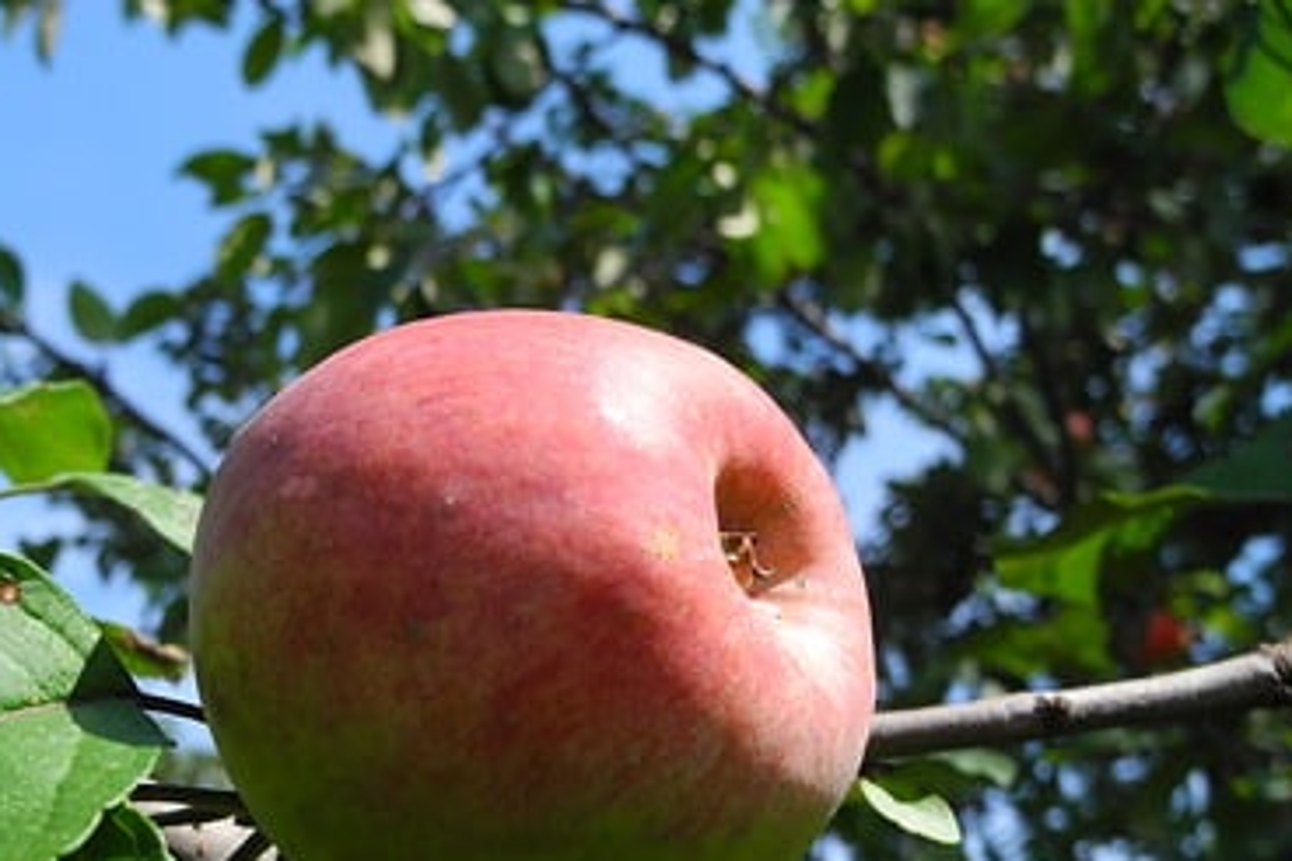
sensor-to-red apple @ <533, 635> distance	250mm
